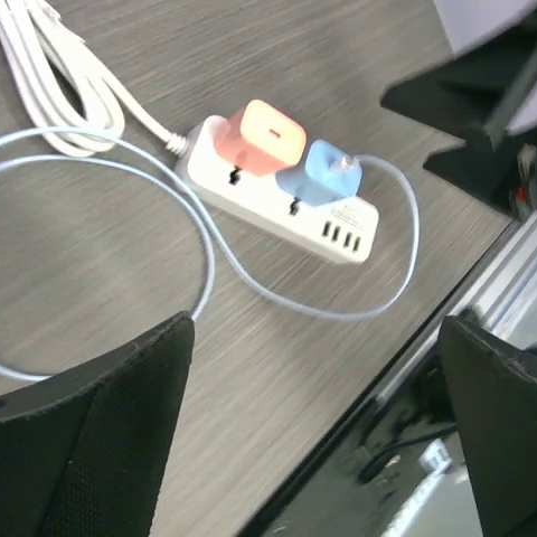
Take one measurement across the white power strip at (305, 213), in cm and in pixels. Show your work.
Real span: about 16.0 cm
Edge pixels: (189, 145), (370, 251)
Span in the image = sqrt((370 - 189)^2 + (251 - 145)^2) = 210 px
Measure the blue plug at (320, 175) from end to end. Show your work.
Real span: about 4.1 cm
Edge pixels: (300, 162), (351, 195)
Span in the image = sqrt((351 - 300)^2 + (195 - 162)^2) = 61 px
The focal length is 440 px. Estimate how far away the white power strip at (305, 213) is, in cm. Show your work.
Distance = focal length * real span / span in the image = 440 * 16.0 / 210 = 33.5 cm
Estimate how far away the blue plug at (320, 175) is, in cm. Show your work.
Distance = focal length * real span / span in the image = 440 * 4.1 / 61 = 29.6 cm
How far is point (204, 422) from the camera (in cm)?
31.0
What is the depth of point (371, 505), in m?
0.399
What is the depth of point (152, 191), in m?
0.292
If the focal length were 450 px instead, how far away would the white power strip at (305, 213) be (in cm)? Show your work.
Distance = focal length * real span / span in the image = 450 * 16.0 / 210 = 34.3 cm
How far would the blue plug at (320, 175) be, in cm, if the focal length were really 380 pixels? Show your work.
Distance = focal length * real span / span in the image = 380 * 4.1 / 61 = 25.5 cm
